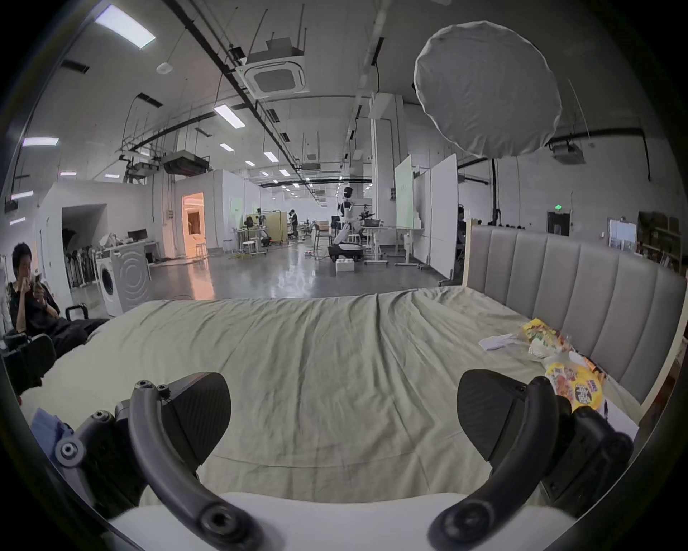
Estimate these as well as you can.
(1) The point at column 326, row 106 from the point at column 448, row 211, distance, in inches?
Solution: 222in
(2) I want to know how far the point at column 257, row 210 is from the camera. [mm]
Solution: 6638mm
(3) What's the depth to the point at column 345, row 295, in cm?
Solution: 246cm
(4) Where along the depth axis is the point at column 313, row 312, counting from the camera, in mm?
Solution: 799mm
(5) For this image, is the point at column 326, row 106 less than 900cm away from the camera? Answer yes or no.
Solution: Yes
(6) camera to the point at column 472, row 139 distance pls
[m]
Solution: 0.82m
